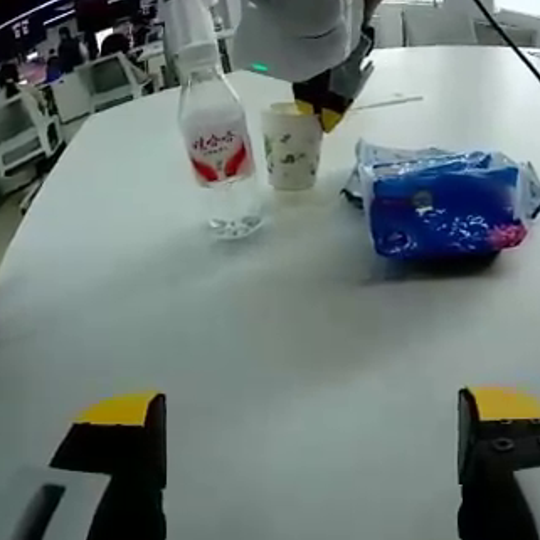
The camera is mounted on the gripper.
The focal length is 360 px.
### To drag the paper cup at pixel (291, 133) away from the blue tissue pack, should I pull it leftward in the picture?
Yes

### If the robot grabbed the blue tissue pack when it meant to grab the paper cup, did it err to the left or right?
Right

